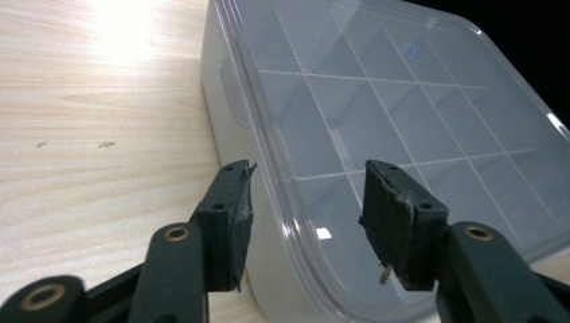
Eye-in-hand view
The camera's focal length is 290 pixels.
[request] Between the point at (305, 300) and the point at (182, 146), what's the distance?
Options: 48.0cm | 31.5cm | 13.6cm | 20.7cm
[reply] 13.6cm
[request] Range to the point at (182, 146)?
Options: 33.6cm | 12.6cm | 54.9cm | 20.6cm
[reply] 20.6cm
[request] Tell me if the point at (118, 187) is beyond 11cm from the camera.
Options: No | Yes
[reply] Yes
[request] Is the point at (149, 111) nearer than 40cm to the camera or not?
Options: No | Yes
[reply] Yes
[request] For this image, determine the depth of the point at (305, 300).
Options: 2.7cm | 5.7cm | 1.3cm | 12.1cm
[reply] 12.1cm
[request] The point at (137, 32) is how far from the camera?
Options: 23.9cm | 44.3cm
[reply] 23.9cm
